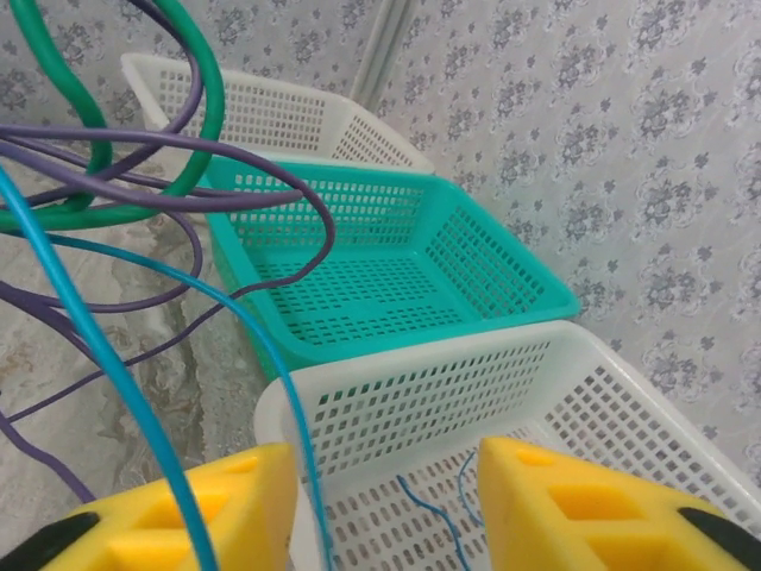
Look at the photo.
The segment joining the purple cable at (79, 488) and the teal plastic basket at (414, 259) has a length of 44.8 centimetres.
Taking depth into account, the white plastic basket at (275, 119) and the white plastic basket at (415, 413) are 53.1 centimetres apart.
